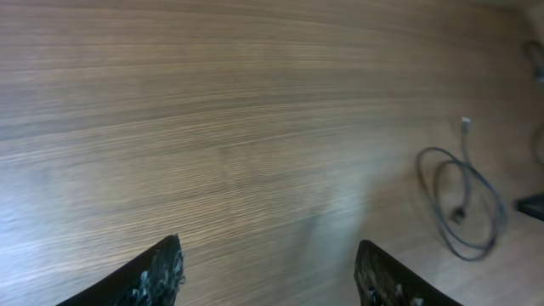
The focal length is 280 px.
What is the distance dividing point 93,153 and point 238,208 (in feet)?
0.518

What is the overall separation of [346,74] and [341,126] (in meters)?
0.092

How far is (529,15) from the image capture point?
776 mm

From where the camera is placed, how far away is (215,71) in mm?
347

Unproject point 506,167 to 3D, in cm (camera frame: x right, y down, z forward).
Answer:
(46.4, 2.8, 54.1)

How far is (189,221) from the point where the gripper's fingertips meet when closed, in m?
0.216

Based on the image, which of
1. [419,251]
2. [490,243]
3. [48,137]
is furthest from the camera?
[490,243]

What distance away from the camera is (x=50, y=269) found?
0.236 meters

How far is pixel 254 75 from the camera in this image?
0.367 metres

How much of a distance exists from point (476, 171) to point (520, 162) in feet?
0.512

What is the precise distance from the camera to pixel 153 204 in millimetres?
281

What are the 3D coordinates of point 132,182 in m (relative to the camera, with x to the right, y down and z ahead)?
(-0.142, 0.029, 0.278)

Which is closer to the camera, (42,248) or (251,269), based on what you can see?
(42,248)

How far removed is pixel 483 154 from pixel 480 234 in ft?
0.513

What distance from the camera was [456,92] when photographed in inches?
21.31

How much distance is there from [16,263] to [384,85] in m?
0.510

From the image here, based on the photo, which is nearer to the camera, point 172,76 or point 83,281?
point 83,281

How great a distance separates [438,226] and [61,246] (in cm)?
48.4

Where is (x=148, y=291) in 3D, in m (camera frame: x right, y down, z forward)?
(-0.032, 0.036, 0.071)

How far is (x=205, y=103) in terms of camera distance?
1.085 feet

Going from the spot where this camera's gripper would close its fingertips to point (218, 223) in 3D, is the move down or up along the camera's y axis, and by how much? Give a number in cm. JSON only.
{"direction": "down", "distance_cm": 4.3}

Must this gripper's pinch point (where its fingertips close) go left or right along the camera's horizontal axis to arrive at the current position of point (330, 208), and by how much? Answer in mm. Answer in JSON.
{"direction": "right", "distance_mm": 76}

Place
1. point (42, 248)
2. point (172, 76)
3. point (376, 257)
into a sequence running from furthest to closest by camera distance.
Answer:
point (172, 76), point (42, 248), point (376, 257)

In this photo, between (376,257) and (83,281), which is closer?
(376,257)

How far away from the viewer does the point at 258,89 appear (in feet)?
1.196

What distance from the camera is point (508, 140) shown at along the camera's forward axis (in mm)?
570

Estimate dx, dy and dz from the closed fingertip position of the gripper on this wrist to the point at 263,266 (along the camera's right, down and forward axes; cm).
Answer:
(-1.0, 9.2, 21.2)
